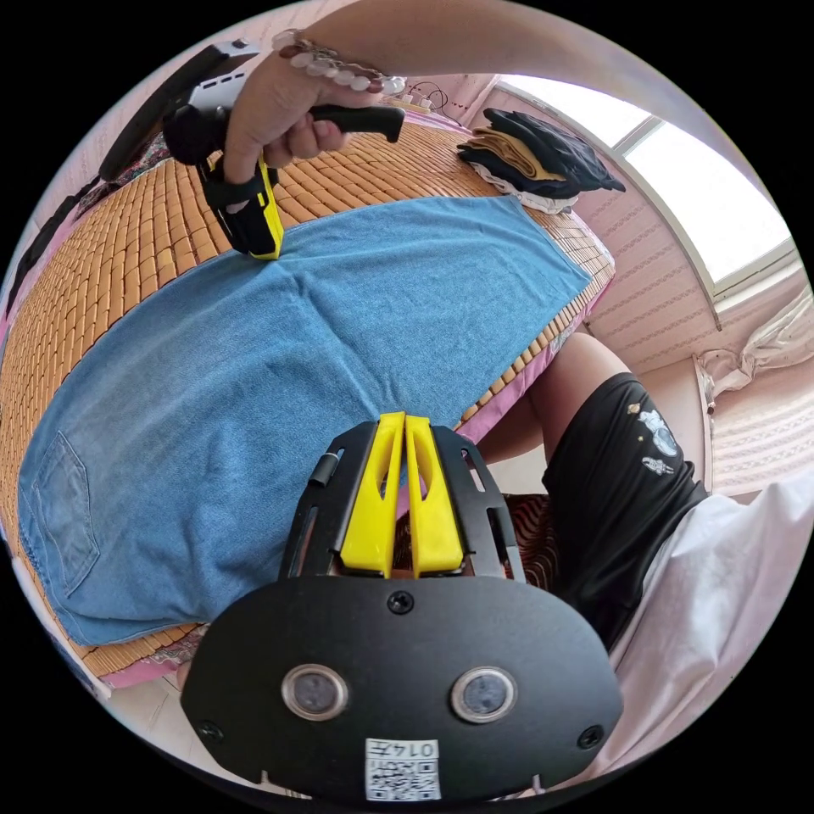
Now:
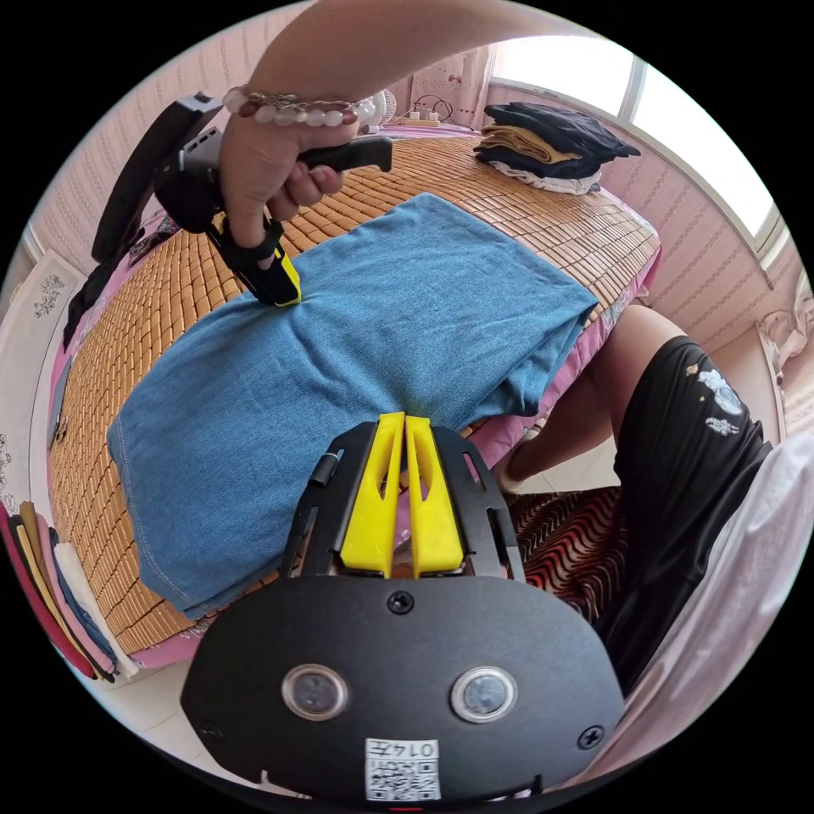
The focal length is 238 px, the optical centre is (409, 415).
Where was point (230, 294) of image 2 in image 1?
[163, 268]
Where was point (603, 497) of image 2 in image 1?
[529, 504]
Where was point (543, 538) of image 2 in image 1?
hidden
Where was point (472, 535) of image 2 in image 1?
on the gripper
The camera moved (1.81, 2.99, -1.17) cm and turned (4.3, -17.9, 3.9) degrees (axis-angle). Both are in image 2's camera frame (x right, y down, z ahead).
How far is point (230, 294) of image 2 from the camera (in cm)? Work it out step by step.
Match in image 1: (163, 268)
Lens distortion: too large to triangulate
Depth by eye ~ 22.5 cm
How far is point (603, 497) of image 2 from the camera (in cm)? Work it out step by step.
Match in image 1: (529, 504)
Lens distortion: too large to triangulate
Depth by eye ~ 25.4 cm
